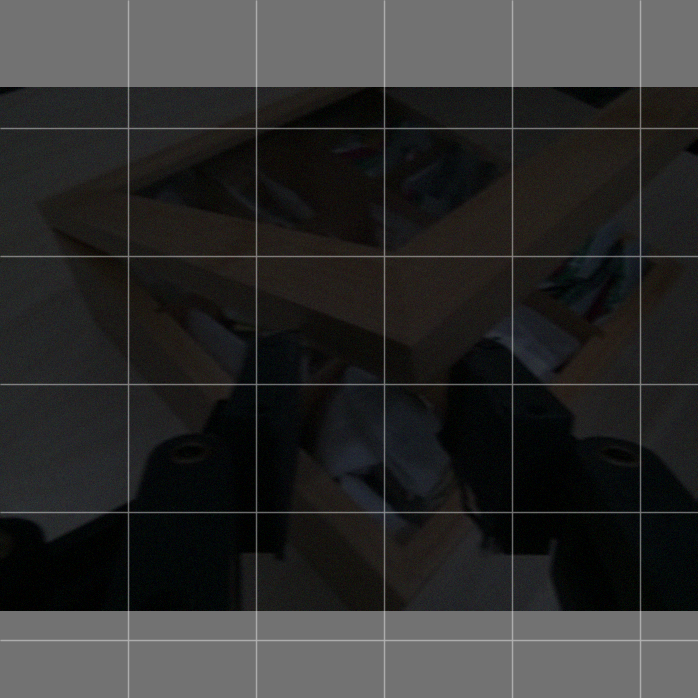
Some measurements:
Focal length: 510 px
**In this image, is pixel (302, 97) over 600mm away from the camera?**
no

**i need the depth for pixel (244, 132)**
288mm

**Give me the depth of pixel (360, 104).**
343mm

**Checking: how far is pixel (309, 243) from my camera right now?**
144mm

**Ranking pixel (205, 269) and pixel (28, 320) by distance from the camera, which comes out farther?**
pixel (28, 320)

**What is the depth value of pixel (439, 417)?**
211mm

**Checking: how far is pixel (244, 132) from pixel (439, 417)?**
198mm

